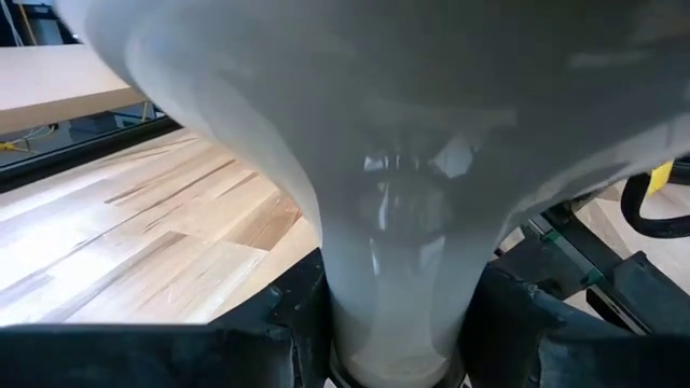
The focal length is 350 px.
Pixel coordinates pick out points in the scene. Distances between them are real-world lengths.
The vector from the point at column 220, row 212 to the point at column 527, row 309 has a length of 27.7 cm.
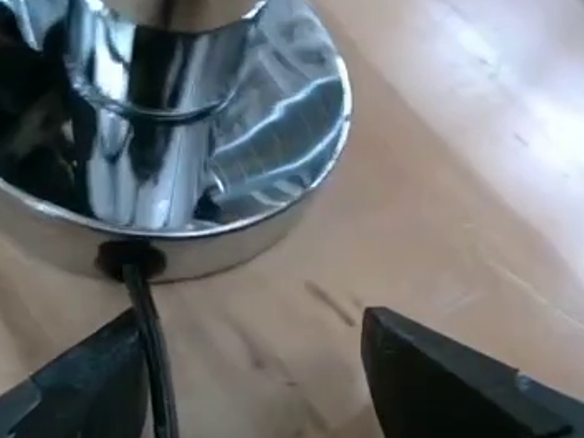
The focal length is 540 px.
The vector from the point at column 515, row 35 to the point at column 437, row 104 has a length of 5.4 cm.
